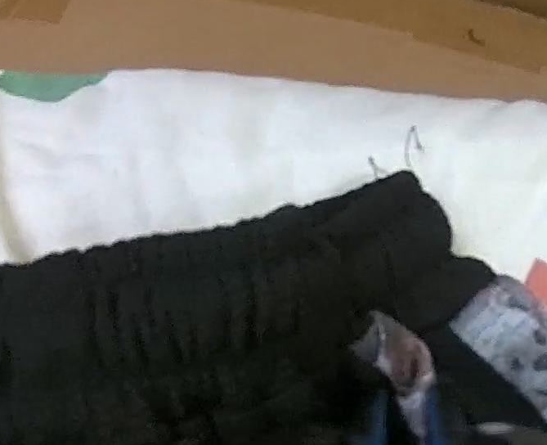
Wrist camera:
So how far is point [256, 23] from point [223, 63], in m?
I get 0.027 m.
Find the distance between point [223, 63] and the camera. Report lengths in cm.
Maybe 24.8 cm.
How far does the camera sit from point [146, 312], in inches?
Point [146, 312] sits about 4.8 in away.
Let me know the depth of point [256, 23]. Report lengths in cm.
It's about 25.8 cm away.
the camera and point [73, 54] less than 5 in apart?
no
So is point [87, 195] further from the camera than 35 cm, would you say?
no
